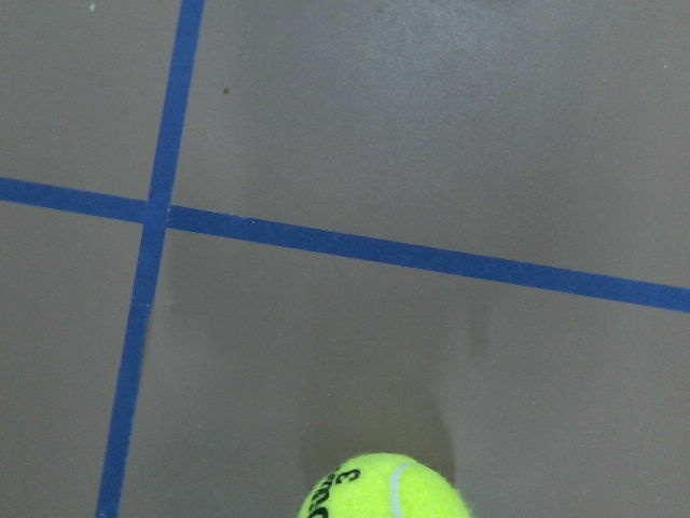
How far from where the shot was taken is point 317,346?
0.217 meters

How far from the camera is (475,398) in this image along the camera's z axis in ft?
0.711

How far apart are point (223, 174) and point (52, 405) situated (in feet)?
0.419

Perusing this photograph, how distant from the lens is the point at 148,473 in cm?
22.0

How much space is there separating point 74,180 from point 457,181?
0.166 meters

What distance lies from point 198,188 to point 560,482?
0.668 feet

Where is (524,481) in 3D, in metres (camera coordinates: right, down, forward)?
(0.079, 0.098, 0.218)

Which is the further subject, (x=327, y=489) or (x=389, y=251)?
(x=389, y=251)

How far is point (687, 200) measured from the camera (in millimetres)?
213

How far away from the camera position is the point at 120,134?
21.6 cm

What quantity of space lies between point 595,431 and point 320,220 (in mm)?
151

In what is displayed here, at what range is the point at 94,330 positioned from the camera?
0.717 ft

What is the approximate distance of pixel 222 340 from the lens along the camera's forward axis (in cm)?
21.8

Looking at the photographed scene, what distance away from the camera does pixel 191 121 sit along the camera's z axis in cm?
21.5

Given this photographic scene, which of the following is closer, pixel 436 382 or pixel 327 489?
pixel 327 489

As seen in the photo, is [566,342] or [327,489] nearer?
[327,489]

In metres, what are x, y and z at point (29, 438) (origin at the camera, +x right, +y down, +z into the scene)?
(-0.140, 0.081, 0.220)

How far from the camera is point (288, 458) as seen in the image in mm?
219

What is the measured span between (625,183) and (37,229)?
0.256m

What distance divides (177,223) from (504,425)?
16.7 cm

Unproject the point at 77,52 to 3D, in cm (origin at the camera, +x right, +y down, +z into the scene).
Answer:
(-11.6, -8.9, 21.5)
